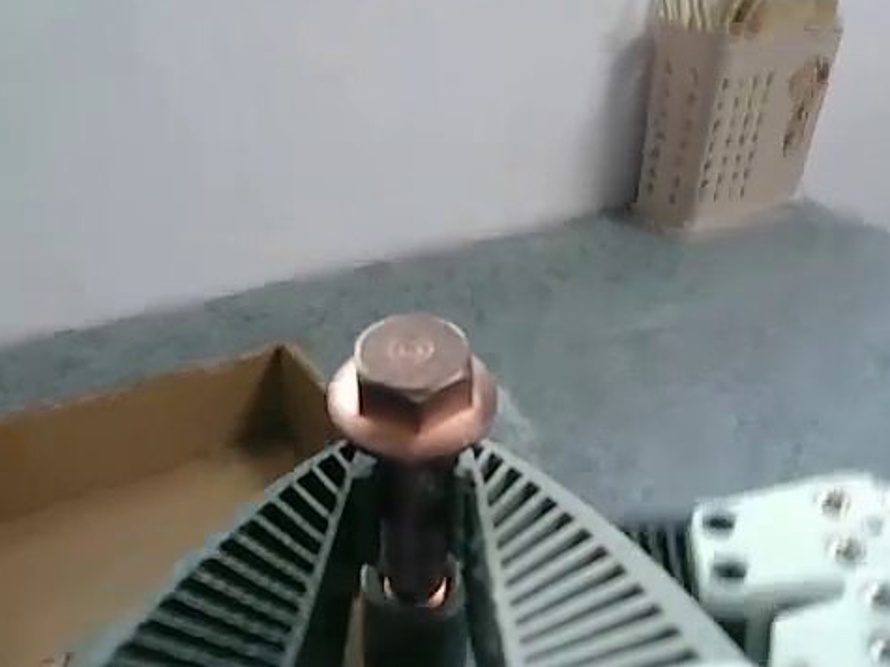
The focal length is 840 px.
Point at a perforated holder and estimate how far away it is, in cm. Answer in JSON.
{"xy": [735, 98], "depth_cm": 61.6}
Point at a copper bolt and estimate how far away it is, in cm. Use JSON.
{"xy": [411, 388], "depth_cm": 9.5}
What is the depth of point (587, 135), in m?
0.63
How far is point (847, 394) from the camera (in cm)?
46.0
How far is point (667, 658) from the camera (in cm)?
7.9
